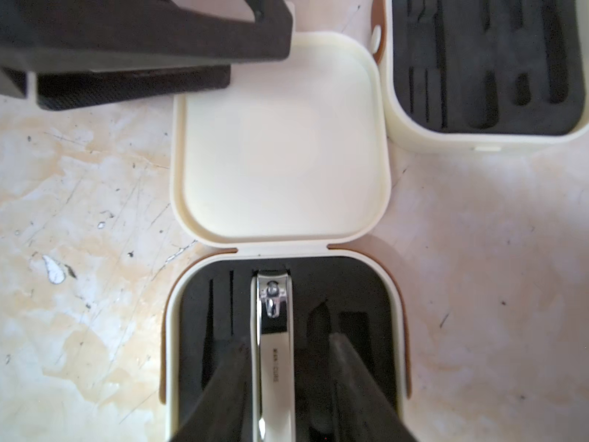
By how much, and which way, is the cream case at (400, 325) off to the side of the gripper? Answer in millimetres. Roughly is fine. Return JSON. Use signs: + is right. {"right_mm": 54}
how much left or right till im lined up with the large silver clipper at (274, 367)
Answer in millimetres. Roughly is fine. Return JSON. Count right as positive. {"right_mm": -6}
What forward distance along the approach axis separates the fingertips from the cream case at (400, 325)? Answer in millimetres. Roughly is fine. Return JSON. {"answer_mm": 22}
